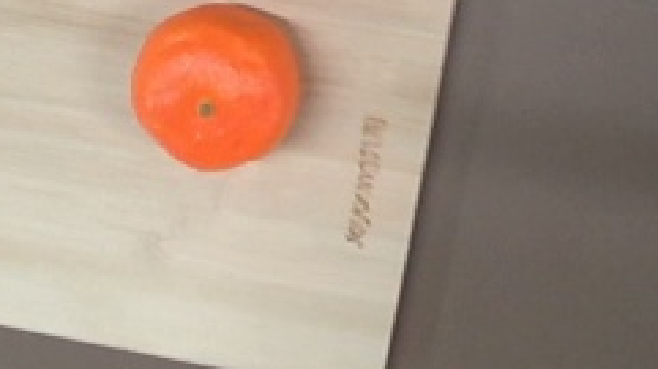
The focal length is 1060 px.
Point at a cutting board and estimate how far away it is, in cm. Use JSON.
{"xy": [72, 230], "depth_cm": 54.5}
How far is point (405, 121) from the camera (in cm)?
51.1
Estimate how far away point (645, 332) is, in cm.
55.1
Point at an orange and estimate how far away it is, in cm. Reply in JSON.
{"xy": [217, 66], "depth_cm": 45.1}
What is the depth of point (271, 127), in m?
0.465
